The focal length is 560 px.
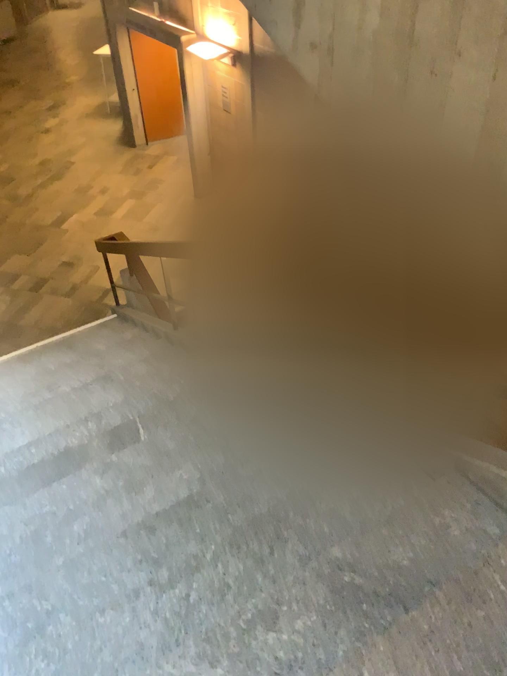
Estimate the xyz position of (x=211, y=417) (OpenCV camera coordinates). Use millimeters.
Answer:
(-226, 474, 3074)

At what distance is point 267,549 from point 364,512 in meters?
0.37

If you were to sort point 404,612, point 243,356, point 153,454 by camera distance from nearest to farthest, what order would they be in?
1. point 404,612
2. point 153,454
3. point 243,356

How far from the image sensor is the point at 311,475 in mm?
2305

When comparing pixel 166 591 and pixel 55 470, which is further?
pixel 55 470

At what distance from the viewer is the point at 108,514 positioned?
2406mm

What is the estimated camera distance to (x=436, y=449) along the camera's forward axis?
208 cm

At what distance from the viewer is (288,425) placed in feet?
9.09

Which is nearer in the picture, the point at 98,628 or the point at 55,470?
the point at 98,628

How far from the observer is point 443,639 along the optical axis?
141 cm

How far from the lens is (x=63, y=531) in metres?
2.39

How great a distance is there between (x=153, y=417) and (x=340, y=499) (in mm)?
1498

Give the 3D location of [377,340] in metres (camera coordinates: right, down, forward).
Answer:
(0.51, 0.04, 2.30)

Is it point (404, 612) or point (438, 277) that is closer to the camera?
point (404, 612)

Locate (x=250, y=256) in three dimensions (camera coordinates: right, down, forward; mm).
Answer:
(-7, -348, 2615)

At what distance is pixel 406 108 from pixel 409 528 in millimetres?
1381

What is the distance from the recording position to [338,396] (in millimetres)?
2645

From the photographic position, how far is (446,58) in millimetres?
1632

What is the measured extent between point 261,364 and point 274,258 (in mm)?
1131

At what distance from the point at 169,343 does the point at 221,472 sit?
2.19 meters

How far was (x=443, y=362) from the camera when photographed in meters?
1.96

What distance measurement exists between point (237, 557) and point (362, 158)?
1.53m

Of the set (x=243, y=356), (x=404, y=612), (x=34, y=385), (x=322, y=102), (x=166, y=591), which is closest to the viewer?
(x=404, y=612)
